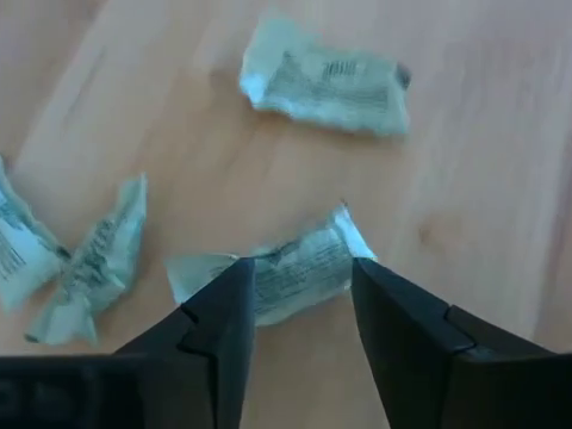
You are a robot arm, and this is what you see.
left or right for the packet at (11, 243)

left

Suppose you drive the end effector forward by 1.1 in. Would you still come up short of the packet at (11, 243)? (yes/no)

no

